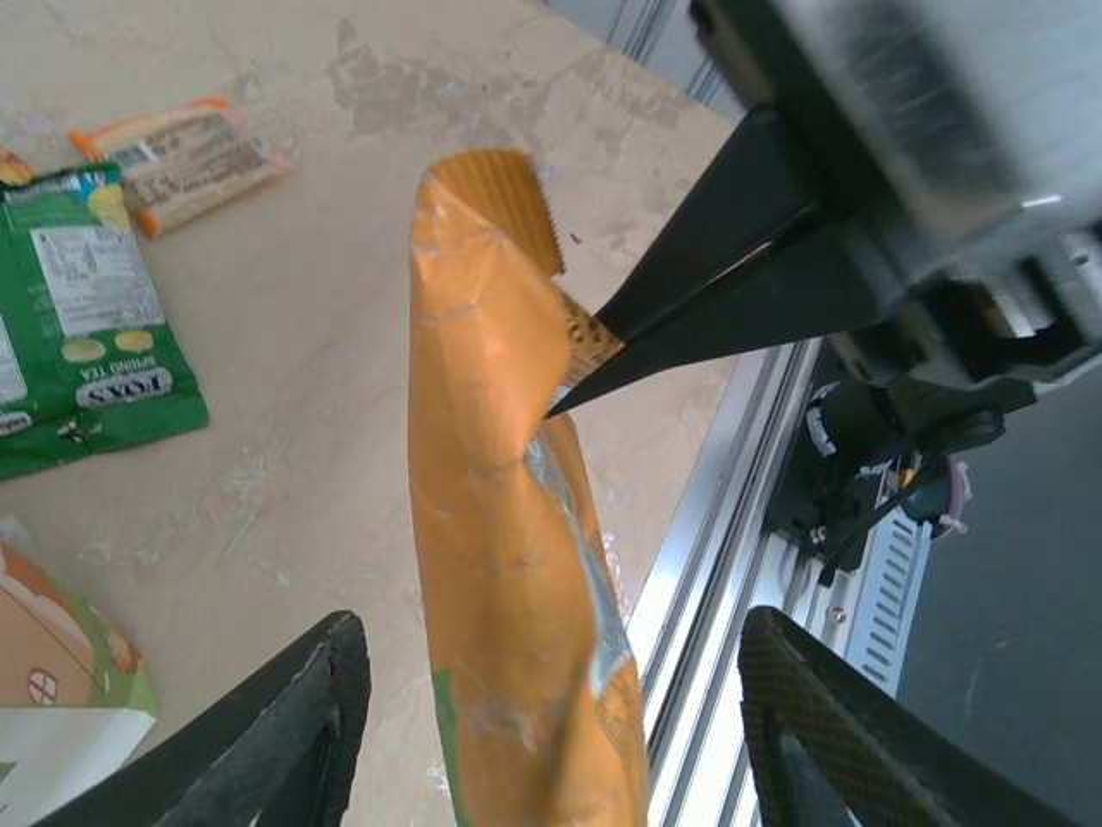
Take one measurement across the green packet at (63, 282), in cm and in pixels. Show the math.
Real size ~ 15.4 cm
Opposite edges: (37, 177), (105, 450)
Size in pixels = sqrt((105 - 37)**2 + (450 - 177)**2) = 281 px
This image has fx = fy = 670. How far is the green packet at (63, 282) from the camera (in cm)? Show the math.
Distance = focal length * real size / size in pixels = 670 * 15.4 / 281 = 36.7 cm
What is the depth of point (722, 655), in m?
0.398
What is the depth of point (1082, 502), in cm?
53.4
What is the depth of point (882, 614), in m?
0.441
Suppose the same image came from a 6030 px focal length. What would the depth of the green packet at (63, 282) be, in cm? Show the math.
Distance = focal length * real size / size in pixels = 6030 * 15.4 / 281 = 330.5 cm
